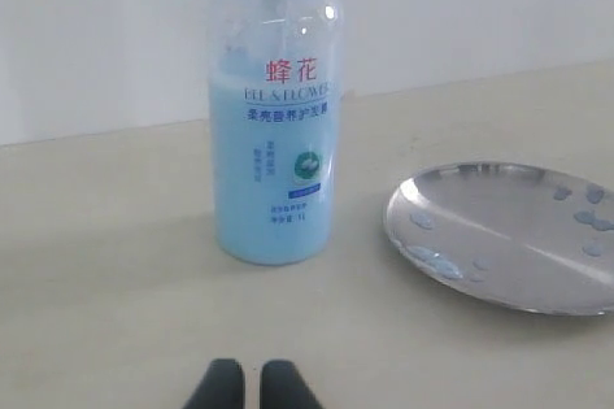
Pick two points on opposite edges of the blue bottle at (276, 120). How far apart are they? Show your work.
Real size: about 8.4 cm
Edge pixels: (210, 119), (338, 121)
Size in the image = sqrt((338 - 210)^2 + (121 - 119)^2) = 128 px
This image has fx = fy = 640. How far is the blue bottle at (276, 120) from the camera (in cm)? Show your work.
Depth = focal length * real size / size in the image = 640 * 8.4 / 128 = 42.0 cm
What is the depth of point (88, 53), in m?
0.601
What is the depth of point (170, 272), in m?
0.454
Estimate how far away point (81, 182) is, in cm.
56.7
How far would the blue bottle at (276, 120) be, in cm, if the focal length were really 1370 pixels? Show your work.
Depth = focal length * real size / size in the image = 1370 * 8.4 / 128 = 89.9 cm
